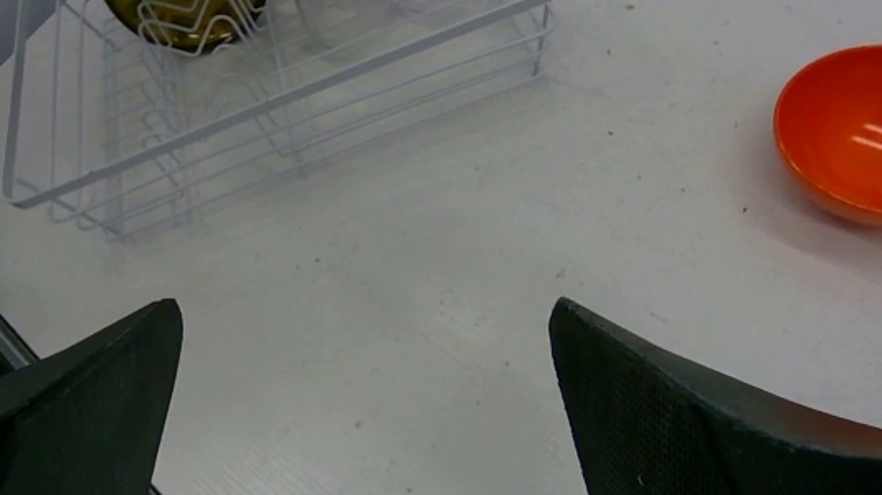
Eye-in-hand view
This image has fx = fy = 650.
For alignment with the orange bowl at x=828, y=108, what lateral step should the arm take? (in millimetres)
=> right by 273 mm
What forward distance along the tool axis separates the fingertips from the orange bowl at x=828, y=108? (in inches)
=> about 8.2 in
